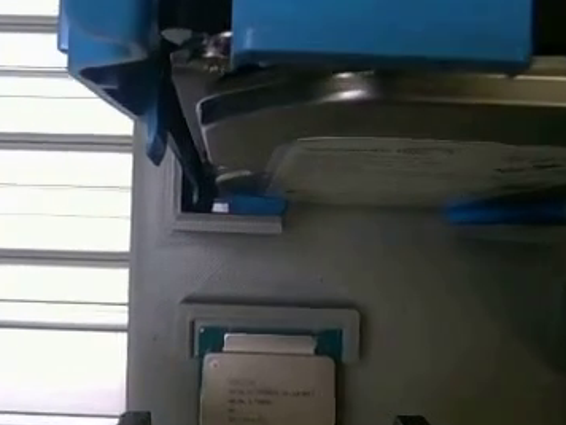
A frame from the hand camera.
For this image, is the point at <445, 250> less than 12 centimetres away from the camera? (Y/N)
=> N
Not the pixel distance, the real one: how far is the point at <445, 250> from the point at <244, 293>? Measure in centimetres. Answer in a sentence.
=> A straight line from the point at <445, 250> to the point at <244, 293> would be 6.8 centimetres long.
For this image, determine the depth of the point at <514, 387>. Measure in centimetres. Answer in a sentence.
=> From where the picture was taken, the point at <514, 387> is about 21.2 centimetres away.
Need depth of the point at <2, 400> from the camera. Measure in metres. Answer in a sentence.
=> The point at <2, 400> is at a depth of 0.209 metres.
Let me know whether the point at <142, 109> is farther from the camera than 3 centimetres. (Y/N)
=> Y
